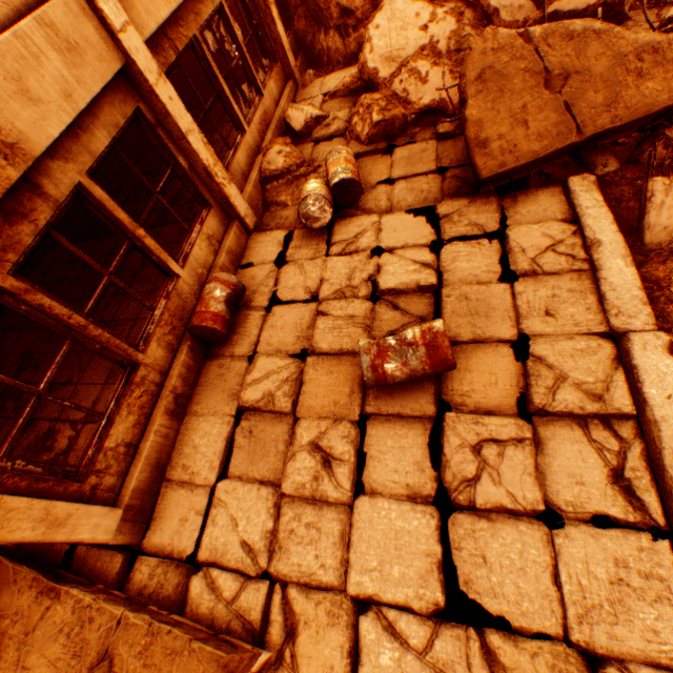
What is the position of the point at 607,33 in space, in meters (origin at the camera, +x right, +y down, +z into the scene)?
(3.52, -3.95, 4.38)

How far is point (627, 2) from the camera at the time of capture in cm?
489

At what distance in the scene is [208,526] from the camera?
3.68 m

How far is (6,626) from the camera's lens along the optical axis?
3.36 metres

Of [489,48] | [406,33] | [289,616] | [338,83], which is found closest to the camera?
[289,616]

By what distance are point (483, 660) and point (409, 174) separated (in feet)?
20.4

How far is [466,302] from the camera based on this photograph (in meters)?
4.02

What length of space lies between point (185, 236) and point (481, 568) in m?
6.46

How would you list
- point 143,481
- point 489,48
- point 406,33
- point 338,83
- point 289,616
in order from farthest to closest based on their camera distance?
point 338,83 > point 406,33 > point 489,48 > point 143,481 > point 289,616

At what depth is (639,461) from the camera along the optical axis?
9.20 ft

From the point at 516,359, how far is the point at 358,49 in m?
8.60

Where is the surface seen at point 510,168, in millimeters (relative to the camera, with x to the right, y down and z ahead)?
(2267, -2185, 4383)

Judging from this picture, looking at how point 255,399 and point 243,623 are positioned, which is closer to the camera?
point 243,623

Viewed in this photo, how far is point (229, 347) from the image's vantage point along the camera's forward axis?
4906mm

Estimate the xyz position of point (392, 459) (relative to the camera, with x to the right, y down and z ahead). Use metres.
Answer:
(0.58, 1.26, 3.47)

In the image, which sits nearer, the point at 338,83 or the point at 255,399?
the point at 255,399

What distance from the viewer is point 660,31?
173 inches

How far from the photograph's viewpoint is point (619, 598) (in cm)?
245

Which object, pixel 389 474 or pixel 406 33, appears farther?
pixel 406 33

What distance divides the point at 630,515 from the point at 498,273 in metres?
2.69

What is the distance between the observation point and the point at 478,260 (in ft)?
14.4

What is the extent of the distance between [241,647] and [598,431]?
3606 mm

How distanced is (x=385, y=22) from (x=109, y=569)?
9849 millimetres
